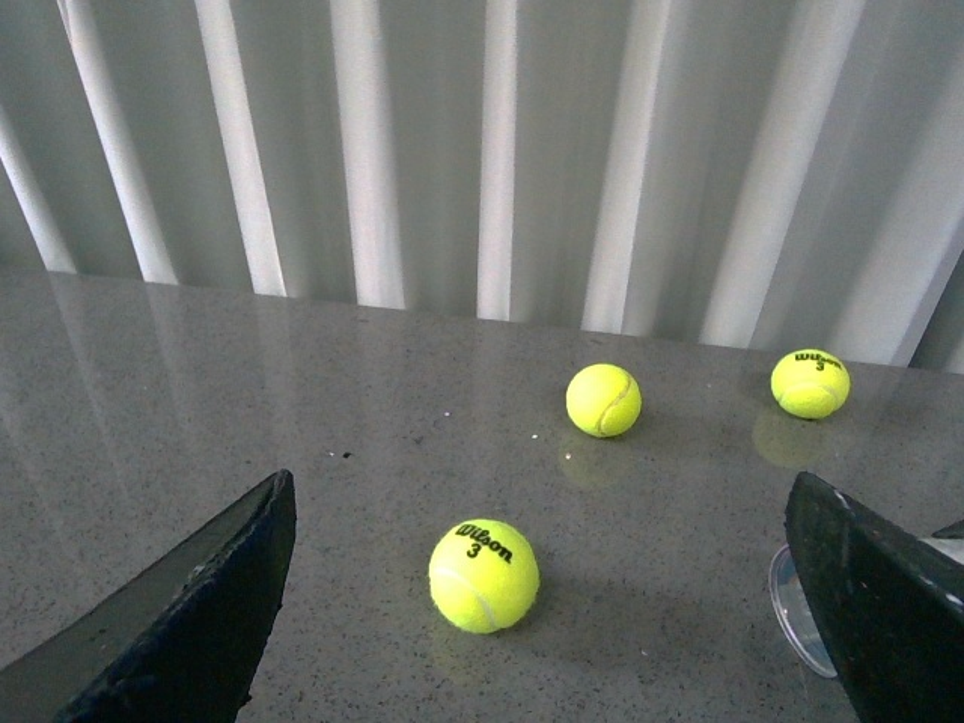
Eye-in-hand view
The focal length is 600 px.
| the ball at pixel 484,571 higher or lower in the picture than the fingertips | Lower |
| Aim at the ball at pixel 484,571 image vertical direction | Down |
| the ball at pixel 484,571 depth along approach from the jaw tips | 6.6 inches |
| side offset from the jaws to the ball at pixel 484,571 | 0.3 inches to the left |
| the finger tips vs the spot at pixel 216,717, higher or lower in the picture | Higher |
